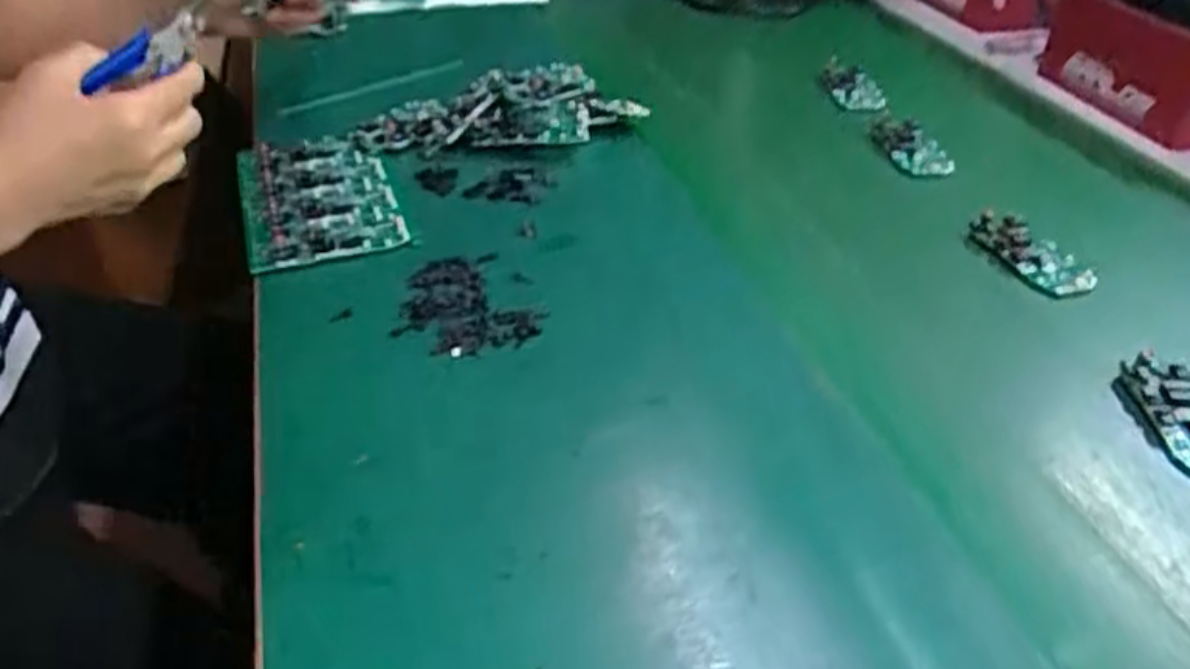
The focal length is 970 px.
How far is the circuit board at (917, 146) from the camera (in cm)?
79.4
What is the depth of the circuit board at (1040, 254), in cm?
64.9
